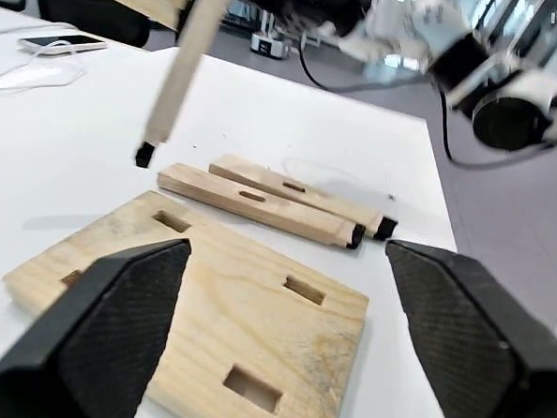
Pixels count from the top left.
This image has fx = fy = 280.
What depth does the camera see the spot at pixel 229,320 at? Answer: 19.7 cm.
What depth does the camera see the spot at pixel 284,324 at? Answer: 20.1 cm.
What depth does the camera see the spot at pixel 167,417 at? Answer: 16.5 cm.
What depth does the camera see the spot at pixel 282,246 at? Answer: 29.9 cm.
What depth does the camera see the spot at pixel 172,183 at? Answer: 32.9 cm.
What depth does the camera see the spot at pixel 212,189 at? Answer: 32.3 cm.
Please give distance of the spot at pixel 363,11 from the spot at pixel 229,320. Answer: 33.7 cm.
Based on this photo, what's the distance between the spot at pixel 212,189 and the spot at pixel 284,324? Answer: 18.0 cm.
